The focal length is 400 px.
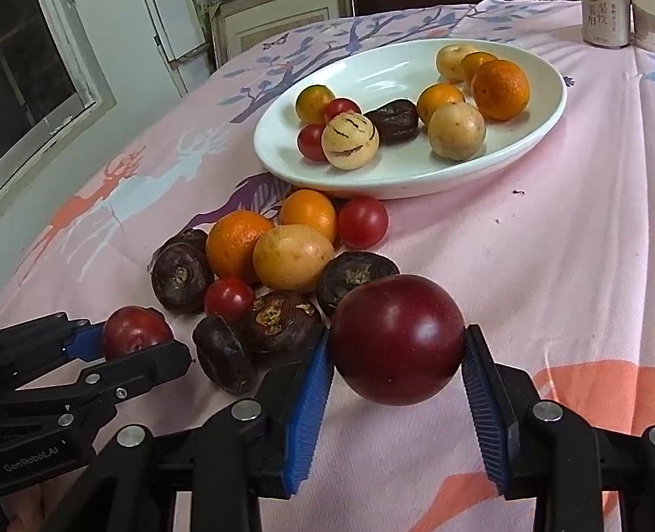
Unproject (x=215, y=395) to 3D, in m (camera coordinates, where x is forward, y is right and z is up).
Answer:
(0.197, -0.061, -0.068)

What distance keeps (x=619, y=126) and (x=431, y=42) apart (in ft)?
0.72

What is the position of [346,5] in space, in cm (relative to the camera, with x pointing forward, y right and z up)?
(112.6, 3.1, 86.6)

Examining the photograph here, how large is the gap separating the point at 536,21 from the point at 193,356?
59.0cm

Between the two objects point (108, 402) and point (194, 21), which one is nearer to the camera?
point (108, 402)

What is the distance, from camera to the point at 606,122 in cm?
24.1

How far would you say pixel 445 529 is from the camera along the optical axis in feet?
0.38

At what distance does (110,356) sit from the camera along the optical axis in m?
0.17

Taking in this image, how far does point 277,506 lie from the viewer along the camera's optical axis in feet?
0.47

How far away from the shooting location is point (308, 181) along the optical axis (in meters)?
0.24

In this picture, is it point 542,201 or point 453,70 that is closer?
point 542,201

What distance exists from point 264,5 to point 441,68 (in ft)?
4.15

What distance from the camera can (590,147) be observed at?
0.749ft

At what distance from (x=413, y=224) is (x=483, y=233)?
0.04 meters

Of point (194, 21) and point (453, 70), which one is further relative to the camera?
point (194, 21)

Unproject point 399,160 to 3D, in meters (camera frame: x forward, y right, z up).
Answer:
(0.276, 0.051, 0.076)

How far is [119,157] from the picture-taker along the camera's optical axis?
49.6 centimetres

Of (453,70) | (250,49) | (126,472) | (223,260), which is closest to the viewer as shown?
(126,472)

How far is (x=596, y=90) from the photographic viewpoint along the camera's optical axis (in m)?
0.28

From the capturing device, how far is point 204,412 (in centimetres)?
19.2

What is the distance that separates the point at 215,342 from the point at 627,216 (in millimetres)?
229

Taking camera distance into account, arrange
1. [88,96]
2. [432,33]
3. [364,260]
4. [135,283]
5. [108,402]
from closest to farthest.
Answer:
[108,402]
[364,260]
[135,283]
[432,33]
[88,96]

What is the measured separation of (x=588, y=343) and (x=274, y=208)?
22.9 centimetres
